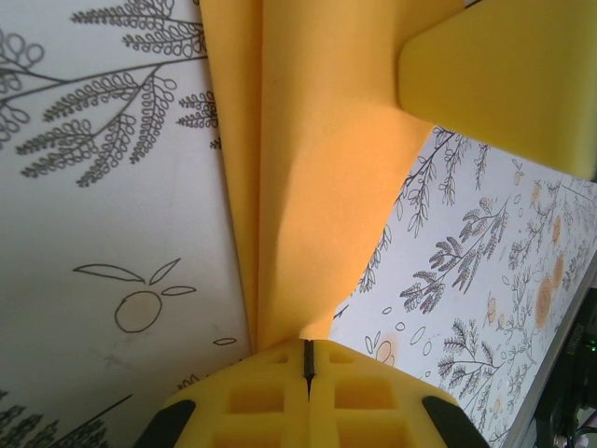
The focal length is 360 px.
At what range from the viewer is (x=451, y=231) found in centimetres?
15.4

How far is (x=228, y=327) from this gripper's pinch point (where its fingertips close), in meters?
0.02

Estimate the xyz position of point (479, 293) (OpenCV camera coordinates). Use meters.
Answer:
(0.089, 0.035, 0.181)

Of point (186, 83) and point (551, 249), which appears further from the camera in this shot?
point (551, 249)

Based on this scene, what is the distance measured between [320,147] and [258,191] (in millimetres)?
16

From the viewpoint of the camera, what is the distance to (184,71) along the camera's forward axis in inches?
2.76

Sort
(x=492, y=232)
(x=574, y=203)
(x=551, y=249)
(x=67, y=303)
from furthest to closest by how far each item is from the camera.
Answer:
(x=574, y=203) → (x=551, y=249) → (x=492, y=232) → (x=67, y=303)

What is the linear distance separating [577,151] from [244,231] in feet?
0.21

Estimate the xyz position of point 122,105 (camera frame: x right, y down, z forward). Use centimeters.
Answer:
(-3.1, -2.1, 6.3)

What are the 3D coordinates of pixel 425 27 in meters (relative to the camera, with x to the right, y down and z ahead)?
(0.027, -0.043, 0.078)

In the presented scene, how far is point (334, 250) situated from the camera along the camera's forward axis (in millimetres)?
89

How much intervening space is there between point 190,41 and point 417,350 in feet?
0.43

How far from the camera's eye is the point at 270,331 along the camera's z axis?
8.6 cm

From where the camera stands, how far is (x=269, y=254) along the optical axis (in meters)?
0.08

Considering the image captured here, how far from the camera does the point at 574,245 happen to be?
323 millimetres

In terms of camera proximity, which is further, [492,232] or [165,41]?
[492,232]

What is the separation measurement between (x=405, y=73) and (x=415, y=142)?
18 millimetres

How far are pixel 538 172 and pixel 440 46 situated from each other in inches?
7.99

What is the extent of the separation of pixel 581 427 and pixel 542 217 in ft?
0.75

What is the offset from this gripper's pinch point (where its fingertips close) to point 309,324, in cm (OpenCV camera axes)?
(0.0, -0.9, -0.1)

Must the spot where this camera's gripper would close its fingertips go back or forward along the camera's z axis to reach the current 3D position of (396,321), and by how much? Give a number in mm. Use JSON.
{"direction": "forward", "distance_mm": 37}

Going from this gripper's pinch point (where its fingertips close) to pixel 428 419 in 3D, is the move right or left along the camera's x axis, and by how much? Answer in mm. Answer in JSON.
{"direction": "right", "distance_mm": 18}

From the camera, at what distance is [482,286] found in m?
0.18

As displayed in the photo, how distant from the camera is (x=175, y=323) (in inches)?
2.89

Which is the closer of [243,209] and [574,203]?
[243,209]

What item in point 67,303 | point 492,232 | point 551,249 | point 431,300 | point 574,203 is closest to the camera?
point 67,303

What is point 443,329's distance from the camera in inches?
6.17
